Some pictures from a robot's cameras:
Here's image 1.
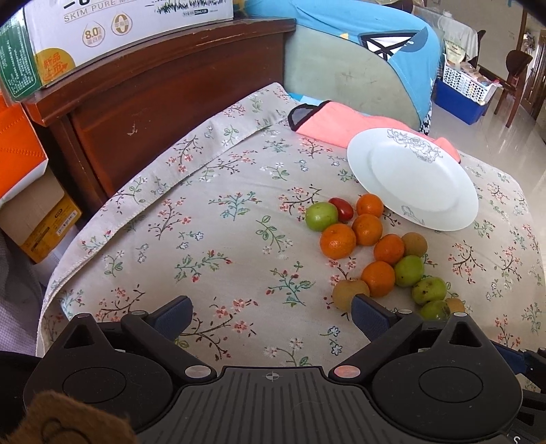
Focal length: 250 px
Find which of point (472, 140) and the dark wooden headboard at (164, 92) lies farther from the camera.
Point (472, 140) is the farther one.

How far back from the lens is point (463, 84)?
Looks like 1105 millimeters.

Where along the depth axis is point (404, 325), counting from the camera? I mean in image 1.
The depth is 83 millimeters.

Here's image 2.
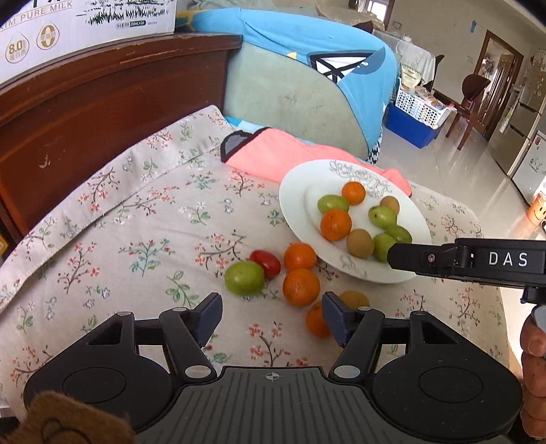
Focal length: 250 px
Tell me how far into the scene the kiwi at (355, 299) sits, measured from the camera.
It's roughly 204 millimeters from the lens.

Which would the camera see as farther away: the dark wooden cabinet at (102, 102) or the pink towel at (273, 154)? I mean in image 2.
That would be the pink towel.

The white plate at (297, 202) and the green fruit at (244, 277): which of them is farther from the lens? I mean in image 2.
It's the white plate.

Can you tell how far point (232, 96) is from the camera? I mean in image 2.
Roughly 475 millimeters from the viewpoint.

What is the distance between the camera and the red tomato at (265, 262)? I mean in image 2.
It's about 223 millimeters away.

